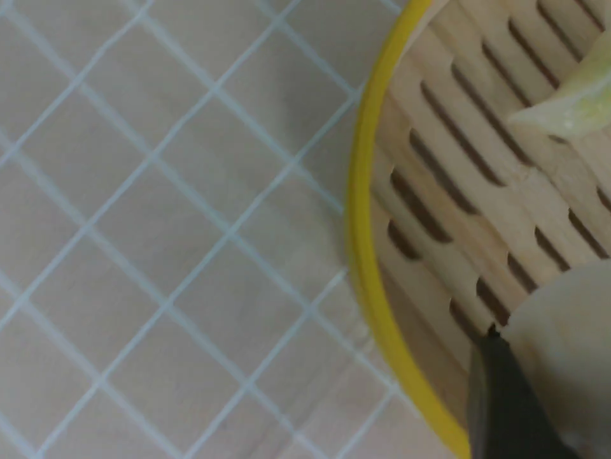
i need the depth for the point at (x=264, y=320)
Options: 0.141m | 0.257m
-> 0.257m
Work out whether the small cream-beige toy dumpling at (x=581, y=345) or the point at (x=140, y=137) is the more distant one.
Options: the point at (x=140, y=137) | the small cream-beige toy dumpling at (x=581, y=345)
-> the point at (x=140, y=137)
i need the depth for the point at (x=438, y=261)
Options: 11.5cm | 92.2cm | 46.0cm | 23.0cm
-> 23.0cm
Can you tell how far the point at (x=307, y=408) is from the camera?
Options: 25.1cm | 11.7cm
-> 25.1cm
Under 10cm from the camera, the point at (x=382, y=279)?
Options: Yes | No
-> No
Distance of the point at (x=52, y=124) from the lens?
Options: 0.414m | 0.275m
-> 0.275m
